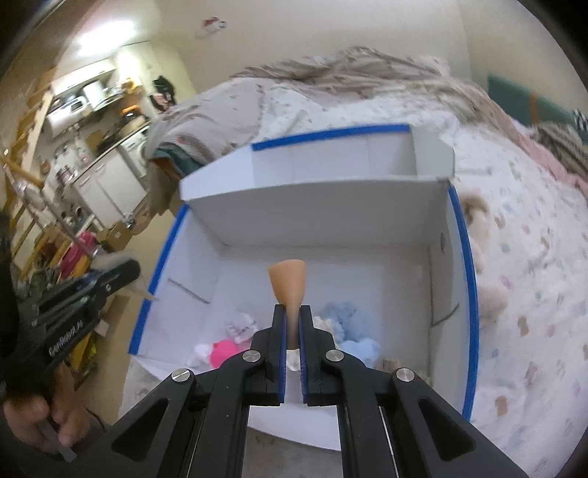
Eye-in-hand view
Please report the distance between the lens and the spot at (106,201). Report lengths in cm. Approximately 179.6cm
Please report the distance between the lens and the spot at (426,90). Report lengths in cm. Approximately 64.7cm
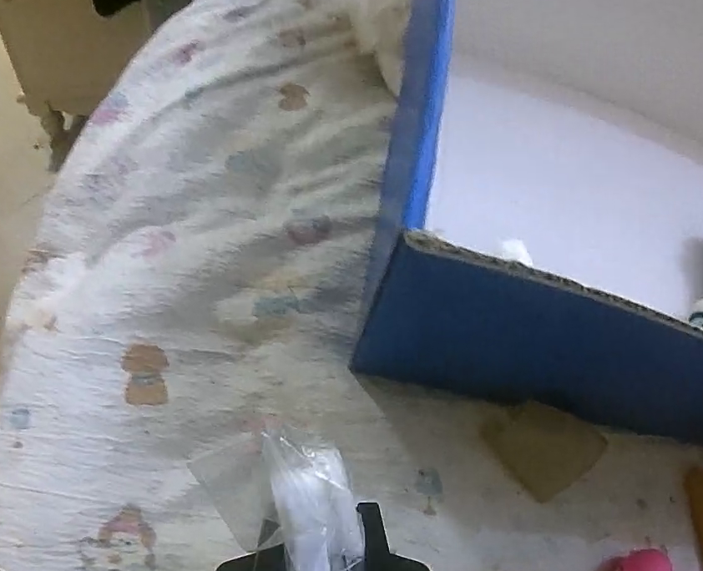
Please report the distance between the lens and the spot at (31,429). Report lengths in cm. Approximately 17.5cm
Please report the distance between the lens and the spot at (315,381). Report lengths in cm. Approximately 20.8cm
